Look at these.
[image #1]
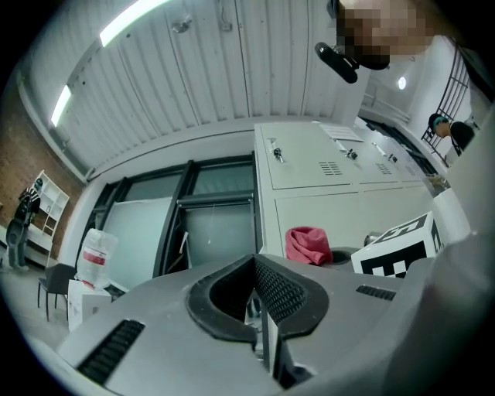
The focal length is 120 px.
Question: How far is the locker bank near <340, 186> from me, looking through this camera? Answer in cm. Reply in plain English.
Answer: It's about 29.6 cm away.

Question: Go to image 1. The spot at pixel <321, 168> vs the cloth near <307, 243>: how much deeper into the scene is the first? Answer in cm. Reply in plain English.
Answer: Just about 19.5 cm.

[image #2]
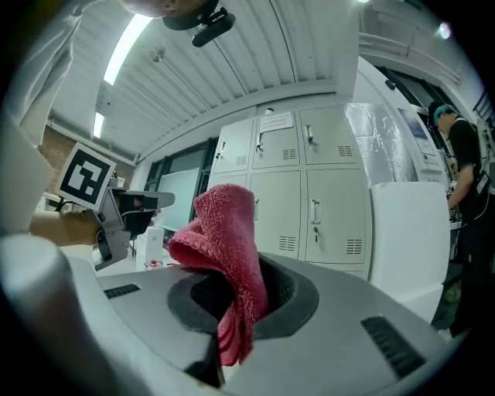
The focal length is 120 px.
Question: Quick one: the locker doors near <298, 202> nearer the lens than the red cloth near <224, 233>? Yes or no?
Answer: no

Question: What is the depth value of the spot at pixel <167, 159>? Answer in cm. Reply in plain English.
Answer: It's about 284.1 cm away.

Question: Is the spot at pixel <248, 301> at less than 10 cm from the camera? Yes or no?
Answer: yes

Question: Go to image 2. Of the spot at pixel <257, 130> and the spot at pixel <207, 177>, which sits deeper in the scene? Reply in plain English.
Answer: The spot at pixel <207, 177> lies farther out.

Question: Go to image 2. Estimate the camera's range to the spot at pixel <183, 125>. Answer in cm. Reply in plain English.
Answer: Roughly 205.3 cm from the viewpoint.

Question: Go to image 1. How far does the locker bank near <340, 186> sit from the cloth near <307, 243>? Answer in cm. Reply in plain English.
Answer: Estimated: 26.0 cm.

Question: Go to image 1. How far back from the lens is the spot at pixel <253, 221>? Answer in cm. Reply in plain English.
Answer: The depth is 111.0 cm.

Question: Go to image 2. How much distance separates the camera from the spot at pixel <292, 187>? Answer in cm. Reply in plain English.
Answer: Roughly 51.8 cm.

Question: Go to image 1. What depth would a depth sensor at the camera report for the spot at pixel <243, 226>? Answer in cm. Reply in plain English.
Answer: The depth is 114.0 cm.

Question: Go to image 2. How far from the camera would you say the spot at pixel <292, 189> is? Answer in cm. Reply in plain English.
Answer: 51.5 cm, roughly.

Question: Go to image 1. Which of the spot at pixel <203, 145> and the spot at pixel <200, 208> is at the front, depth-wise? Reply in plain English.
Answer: The nearer one is the spot at pixel <200, 208>.

